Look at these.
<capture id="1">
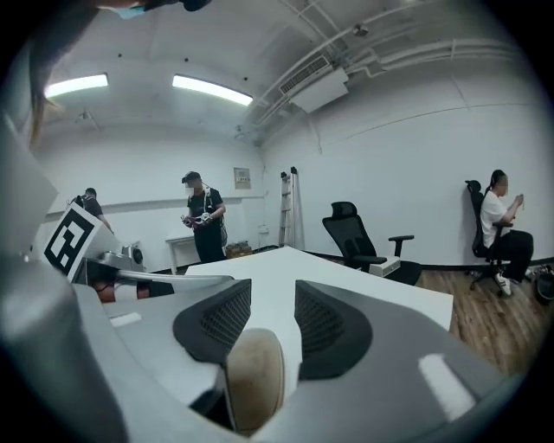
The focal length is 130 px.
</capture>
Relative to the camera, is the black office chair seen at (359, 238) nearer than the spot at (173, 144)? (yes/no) Yes
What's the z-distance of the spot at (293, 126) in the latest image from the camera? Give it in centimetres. Roughly 244 centimetres
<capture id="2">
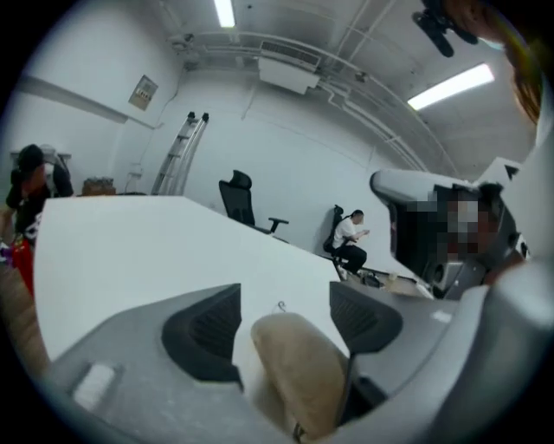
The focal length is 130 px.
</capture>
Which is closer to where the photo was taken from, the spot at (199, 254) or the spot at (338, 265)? The spot at (199, 254)
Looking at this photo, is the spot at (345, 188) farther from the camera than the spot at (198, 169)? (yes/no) Yes
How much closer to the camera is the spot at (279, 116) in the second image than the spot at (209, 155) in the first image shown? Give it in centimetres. 62 centimetres
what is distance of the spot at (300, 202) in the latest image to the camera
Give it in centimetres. Roughly 216 centimetres
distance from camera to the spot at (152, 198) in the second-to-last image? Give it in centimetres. Roughly 181 centimetres
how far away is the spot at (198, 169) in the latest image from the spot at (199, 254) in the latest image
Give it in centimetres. Roughly 222 centimetres
